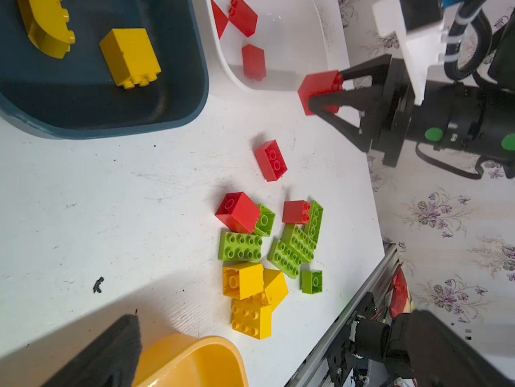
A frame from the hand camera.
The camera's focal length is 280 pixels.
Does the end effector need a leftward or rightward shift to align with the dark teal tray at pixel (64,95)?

left

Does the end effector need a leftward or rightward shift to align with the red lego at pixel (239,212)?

left

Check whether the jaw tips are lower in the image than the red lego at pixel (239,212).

yes

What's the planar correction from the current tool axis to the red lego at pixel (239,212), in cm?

left by 4.5 cm and down by 10.4 cm

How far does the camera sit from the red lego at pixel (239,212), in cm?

33.0 cm

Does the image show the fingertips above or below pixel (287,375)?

above

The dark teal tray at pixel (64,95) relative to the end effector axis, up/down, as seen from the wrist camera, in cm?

up by 3.4 cm

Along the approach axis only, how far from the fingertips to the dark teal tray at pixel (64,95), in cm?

17.2 cm

